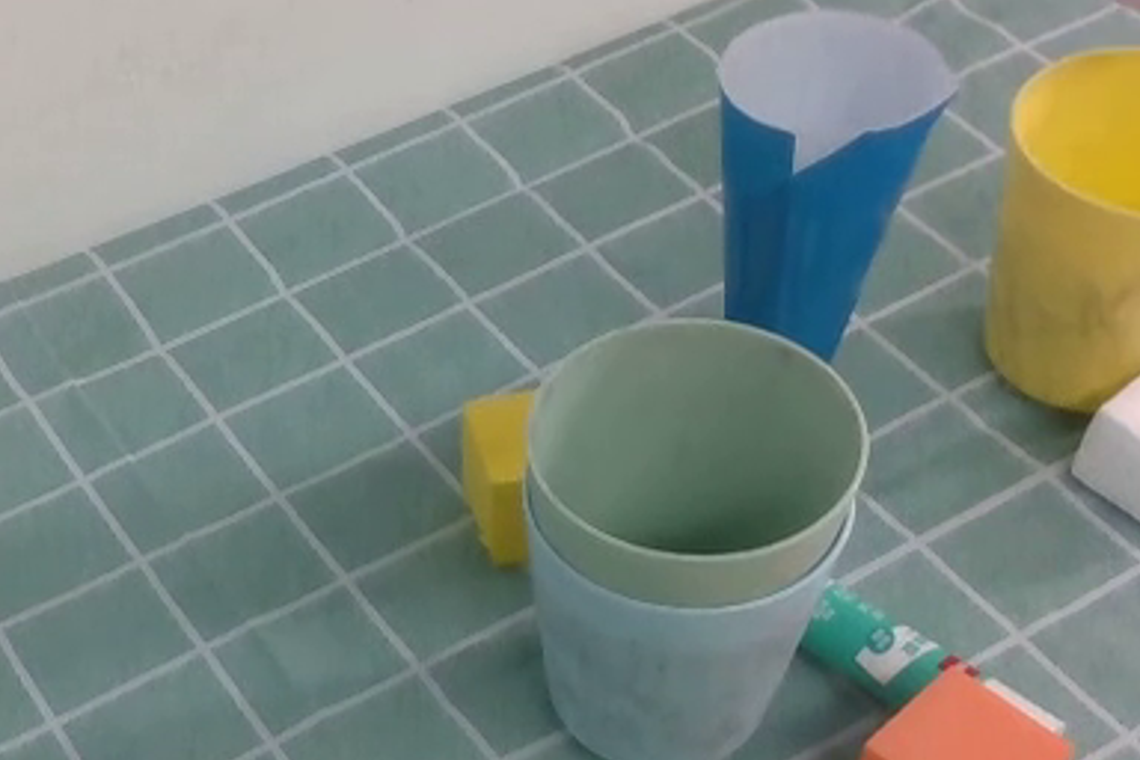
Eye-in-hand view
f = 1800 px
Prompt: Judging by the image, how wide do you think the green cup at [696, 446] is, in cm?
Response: ~7.7 cm

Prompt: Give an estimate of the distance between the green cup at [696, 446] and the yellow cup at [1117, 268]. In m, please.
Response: ~0.140 m

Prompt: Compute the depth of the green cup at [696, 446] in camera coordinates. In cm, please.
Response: ~46.2 cm

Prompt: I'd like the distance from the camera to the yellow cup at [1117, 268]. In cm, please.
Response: ~50.1 cm

